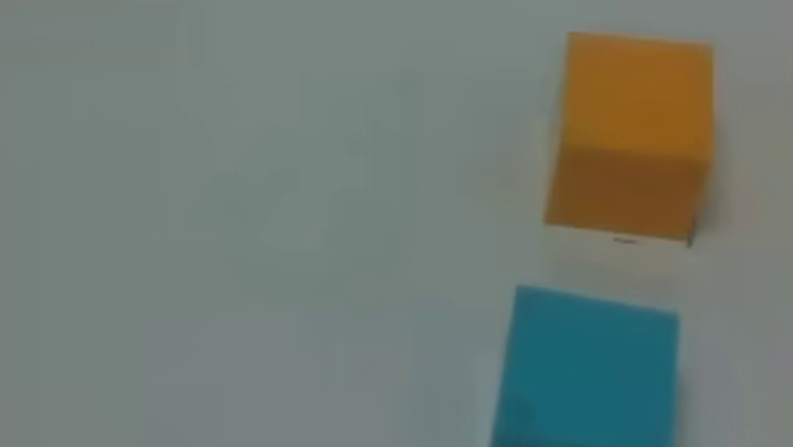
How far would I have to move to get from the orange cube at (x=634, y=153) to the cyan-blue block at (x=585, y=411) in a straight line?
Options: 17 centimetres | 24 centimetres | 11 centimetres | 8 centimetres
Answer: 8 centimetres
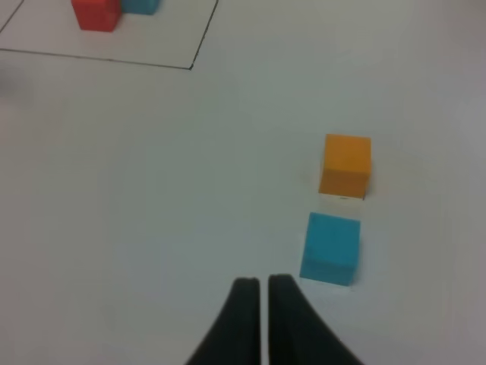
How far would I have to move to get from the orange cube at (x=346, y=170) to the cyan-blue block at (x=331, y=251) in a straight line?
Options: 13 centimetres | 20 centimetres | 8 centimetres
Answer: 8 centimetres
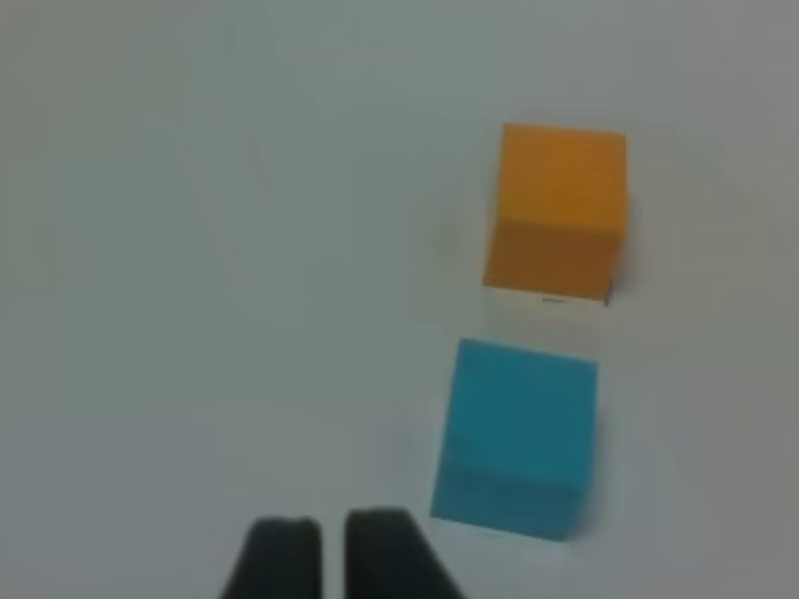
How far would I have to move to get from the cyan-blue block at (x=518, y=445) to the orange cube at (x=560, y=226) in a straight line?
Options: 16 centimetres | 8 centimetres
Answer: 8 centimetres
